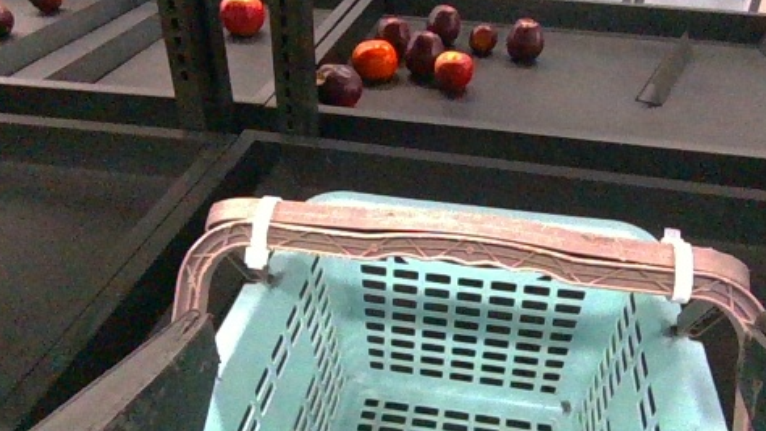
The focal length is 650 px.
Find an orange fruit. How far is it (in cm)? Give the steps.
Location: (374, 58)
Opposite edges: (351, 60), (396, 60)
Size in the image = 396 - 351 = 45 px
Real size ≈ 8.9 cm
Distance = focal length * real size / size in the image = 650 * 8.9 / 45 = 128.6 cm
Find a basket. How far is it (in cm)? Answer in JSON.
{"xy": [417, 414], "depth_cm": 58.6}
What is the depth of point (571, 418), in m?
0.57
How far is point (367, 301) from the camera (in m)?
0.58
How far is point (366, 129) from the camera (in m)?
0.99
